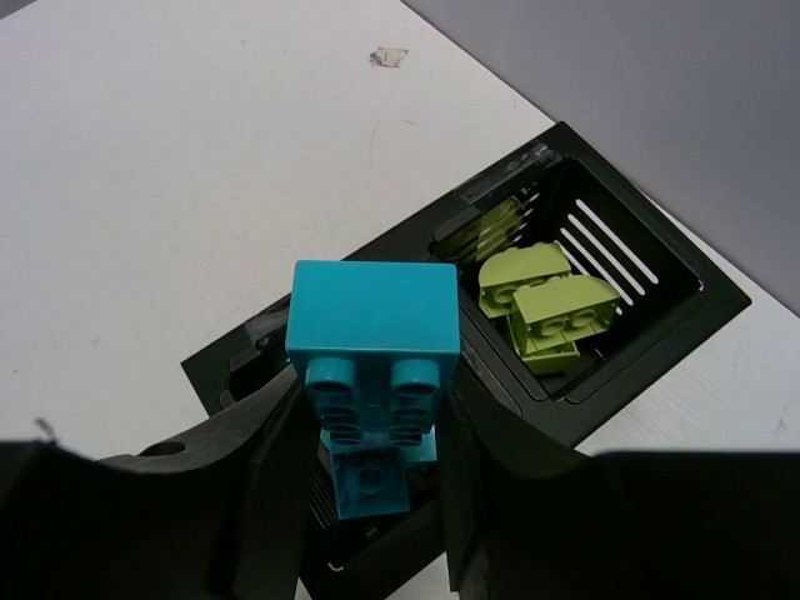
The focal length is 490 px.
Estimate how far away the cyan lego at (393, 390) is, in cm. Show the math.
Real span ~ 2.8 cm
Opposite edges: (305, 389), (443, 391)
Span in the image = sqrt((443 - 305)**2 + (391 - 389)**2) = 138 px
Depth = focal length * real span / span in the image = 490 * 2.8 / 138 = 9.9 cm
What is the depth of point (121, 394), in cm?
30.6
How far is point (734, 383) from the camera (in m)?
0.300
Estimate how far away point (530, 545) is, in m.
0.053
